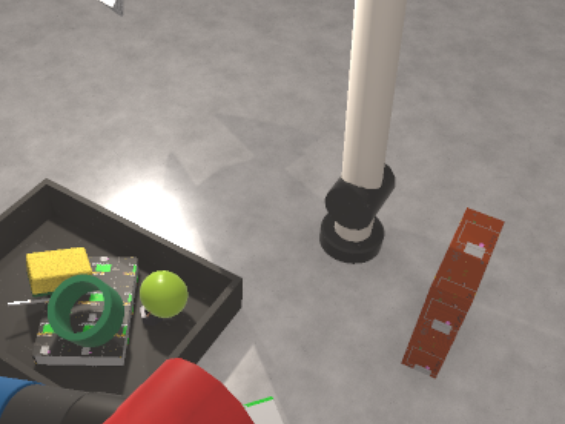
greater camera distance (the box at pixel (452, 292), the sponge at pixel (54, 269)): The sponge.
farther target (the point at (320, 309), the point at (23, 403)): The point at (320, 309).
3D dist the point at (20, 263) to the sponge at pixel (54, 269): 0.140 m.
